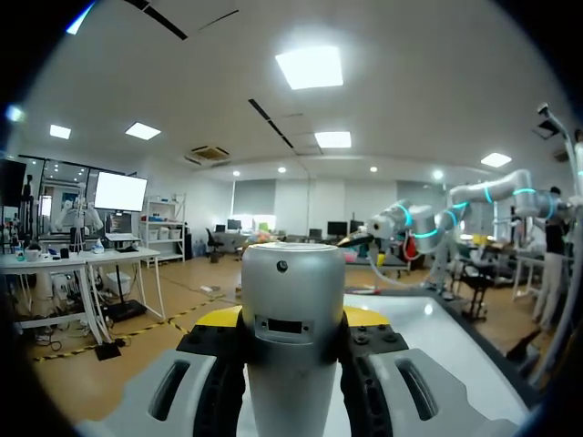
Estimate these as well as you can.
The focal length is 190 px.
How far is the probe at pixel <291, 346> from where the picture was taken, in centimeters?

7

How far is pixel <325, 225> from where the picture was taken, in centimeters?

508

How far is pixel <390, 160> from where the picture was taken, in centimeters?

370

